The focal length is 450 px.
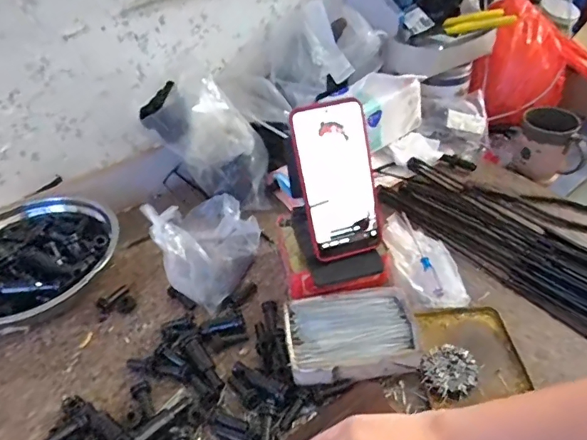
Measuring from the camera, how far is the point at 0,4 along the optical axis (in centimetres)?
53.0

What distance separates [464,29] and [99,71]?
59.7 cm

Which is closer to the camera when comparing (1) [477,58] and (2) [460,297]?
(2) [460,297]

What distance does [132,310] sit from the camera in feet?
1.762

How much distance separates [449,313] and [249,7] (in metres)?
0.549

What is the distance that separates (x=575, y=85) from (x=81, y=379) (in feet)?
3.051

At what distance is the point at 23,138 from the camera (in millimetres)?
618

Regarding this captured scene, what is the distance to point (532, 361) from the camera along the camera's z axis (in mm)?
448

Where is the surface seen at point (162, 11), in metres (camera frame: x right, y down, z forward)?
(-0.180, -0.288, 0.633)

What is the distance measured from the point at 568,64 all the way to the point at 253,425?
0.797 metres

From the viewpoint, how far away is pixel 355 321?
18.62 inches

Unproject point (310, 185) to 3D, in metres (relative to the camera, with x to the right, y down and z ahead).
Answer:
(0.019, -0.036, 0.466)

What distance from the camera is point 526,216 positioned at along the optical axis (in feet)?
1.969

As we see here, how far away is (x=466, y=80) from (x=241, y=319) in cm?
57.0

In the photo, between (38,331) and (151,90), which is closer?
(38,331)

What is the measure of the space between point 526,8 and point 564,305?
59.0 centimetres

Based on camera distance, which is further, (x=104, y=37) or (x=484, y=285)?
(x=104, y=37)

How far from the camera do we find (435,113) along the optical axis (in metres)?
0.747

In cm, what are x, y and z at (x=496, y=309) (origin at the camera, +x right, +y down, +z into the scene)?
(23.3, 10.3, 50.3)

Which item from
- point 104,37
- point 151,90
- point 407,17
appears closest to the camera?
point 104,37

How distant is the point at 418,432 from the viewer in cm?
33.0

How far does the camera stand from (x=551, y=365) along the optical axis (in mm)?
441

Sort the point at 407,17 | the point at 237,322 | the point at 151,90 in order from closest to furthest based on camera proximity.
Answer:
1. the point at 237,322
2. the point at 151,90
3. the point at 407,17
